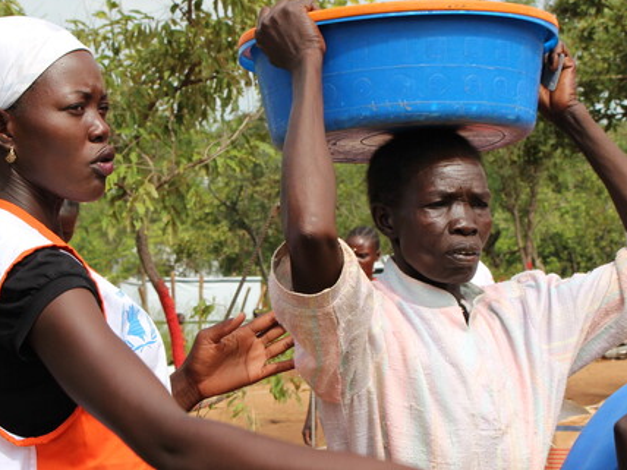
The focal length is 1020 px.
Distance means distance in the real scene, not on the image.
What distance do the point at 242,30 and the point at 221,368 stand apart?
3289mm

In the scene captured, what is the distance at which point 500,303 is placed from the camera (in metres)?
1.92

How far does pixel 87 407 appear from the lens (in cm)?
121

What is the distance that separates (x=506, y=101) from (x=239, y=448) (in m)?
0.91

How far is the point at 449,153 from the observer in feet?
6.05

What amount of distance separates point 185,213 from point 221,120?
517 mm

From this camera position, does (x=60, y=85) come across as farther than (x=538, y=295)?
No

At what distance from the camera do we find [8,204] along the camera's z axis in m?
1.51

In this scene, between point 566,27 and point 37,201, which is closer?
point 37,201

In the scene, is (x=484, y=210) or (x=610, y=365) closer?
(x=484, y=210)

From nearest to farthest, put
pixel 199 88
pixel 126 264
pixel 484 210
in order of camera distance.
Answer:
pixel 484 210, pixel 199 88, pixel 126 264

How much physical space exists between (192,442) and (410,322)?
0.77 metres

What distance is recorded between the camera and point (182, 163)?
17.0 ft

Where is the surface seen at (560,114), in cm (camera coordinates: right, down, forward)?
(51, -25, 212)

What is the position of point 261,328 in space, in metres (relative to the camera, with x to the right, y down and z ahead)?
(-0.10, 0.18, 1.91)

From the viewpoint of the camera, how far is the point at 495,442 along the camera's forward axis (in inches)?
68.8

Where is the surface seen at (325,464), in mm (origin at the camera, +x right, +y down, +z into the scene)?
(13, 233, 1035)

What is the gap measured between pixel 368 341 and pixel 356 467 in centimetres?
67

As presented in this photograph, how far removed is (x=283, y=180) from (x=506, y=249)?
21.9 m

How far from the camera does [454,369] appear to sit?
176 centimetres

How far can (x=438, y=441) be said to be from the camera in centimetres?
172

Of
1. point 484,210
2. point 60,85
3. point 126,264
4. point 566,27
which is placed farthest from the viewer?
point 126,264

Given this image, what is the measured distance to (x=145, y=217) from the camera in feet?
17.5
